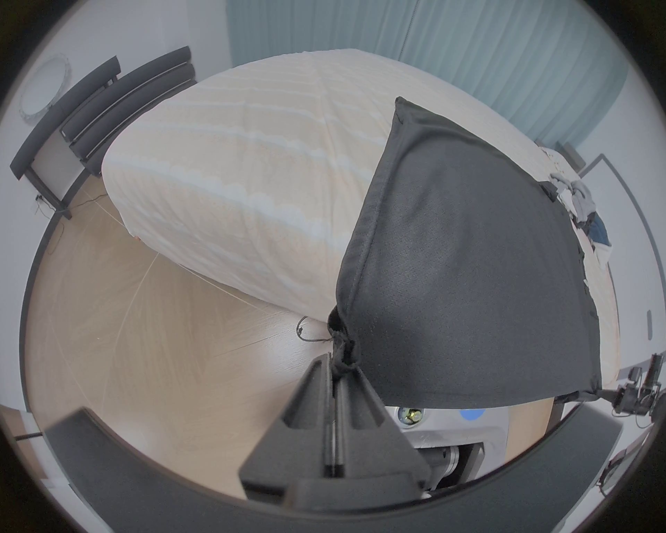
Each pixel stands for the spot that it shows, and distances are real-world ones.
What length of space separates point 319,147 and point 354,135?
2.20 inches

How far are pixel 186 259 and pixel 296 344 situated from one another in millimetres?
359

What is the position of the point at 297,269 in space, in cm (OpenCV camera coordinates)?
(-3.1, 0.2, 16.3)

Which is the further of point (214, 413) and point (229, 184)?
point (214, 413)

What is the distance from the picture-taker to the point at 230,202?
14.1 cm

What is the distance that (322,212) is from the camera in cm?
14.1

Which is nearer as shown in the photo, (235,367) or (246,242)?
(246,242)

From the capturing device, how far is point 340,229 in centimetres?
13.9

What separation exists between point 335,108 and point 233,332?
0.58m

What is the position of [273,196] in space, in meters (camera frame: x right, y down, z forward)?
(-0.049, -0.059, 0.141)

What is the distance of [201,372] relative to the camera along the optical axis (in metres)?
0.41

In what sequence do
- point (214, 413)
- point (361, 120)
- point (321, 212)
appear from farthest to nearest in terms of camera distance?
point (214, 413)
point (361, 120)
point (321, 212)

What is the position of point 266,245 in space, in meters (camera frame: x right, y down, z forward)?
(-0.057, -0.019, 0.154)

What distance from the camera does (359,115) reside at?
212mm

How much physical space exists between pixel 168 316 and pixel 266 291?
51.2cm

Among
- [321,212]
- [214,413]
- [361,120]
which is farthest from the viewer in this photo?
[214,413]

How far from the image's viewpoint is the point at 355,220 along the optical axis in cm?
14.1

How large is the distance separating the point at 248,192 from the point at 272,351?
45.8cm

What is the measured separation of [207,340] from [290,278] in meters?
0.48

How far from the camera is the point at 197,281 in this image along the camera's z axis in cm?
51.0

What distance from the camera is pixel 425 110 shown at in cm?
23.8

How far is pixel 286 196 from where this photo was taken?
14.1cm

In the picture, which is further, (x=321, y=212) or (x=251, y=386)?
(x=251, y=386)
